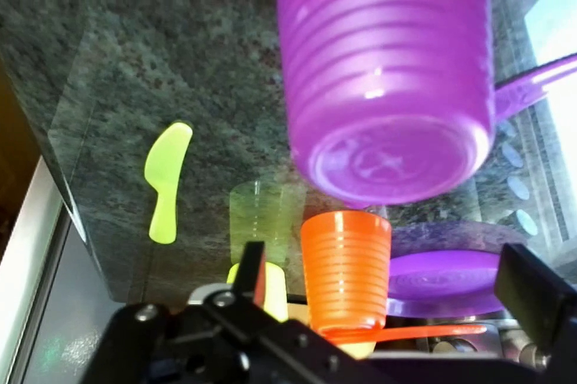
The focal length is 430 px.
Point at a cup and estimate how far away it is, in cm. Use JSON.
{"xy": [385, 88], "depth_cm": 10.3}
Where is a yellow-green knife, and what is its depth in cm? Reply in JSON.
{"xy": [164, 182], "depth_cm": 30.3}
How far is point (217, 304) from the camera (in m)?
0.113
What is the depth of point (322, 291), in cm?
33.2
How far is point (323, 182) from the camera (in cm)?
13.2
